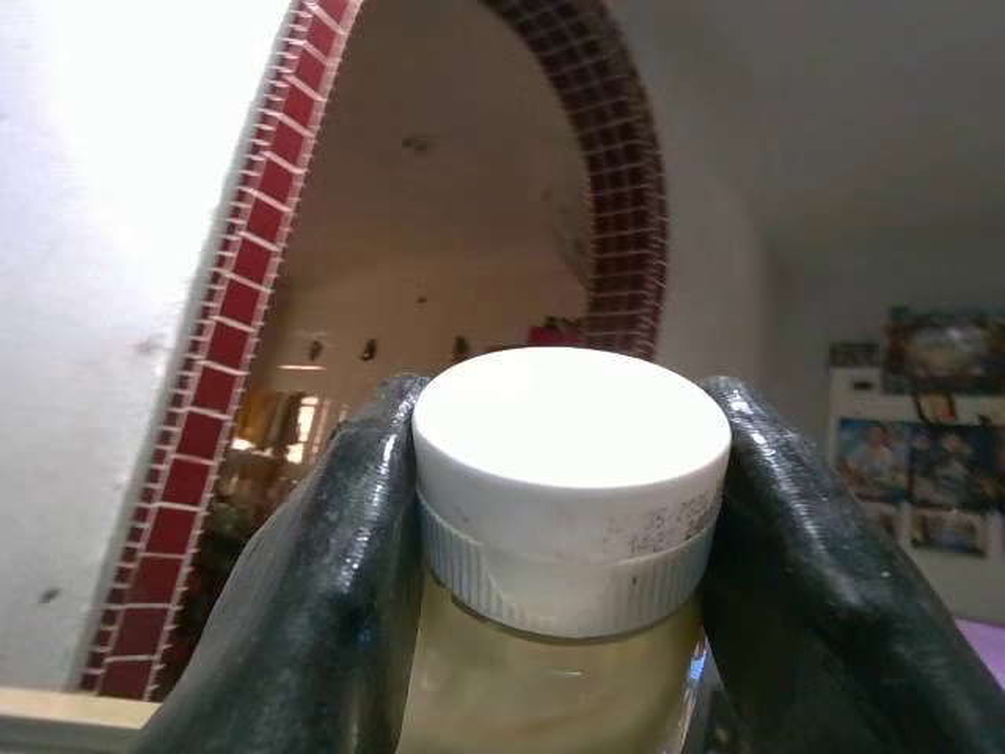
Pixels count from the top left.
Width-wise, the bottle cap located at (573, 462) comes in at 32 mm.
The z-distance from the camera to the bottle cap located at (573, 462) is 65 mm.
